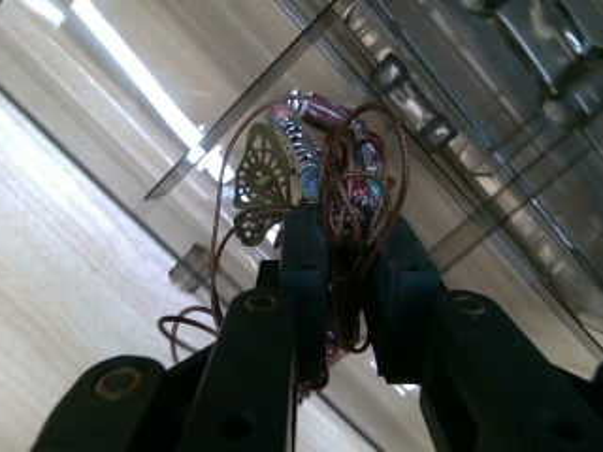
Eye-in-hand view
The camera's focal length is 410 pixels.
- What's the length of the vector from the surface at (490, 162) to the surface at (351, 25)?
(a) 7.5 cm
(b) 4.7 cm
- a
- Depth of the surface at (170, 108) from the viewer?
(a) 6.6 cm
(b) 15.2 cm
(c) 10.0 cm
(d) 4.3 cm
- b
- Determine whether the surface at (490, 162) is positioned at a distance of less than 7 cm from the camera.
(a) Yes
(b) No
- b
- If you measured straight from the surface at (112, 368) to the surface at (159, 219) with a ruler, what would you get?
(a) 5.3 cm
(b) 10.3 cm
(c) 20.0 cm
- b
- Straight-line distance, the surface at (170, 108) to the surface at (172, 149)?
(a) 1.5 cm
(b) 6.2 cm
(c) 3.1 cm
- a
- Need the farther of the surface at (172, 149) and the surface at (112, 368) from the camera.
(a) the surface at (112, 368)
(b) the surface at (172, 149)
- b
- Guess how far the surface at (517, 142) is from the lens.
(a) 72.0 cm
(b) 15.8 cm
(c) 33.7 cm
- b
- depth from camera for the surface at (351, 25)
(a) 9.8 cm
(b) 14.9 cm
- b
